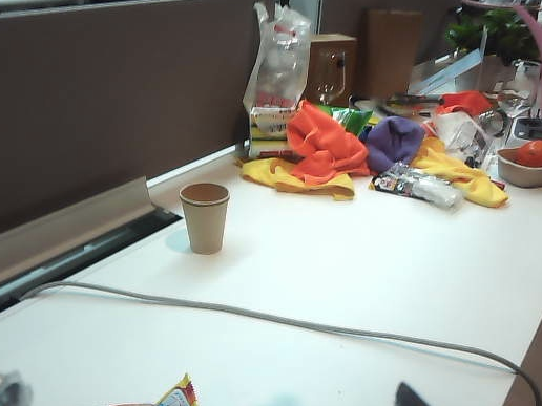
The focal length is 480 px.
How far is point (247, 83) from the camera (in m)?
1.056
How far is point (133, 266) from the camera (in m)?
0.735
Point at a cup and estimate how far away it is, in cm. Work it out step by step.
Pixel: (205, 218)
Edges: (204, 183), (204, 254)
Size in the image = 254 − 183 = 71 px
Physical size ≈ 11.5 cm
Distance = focal length × physical size ÷ size in the image = 480 × 11.5 ÷ 71 = 77.7 cm
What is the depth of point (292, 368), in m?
0.566
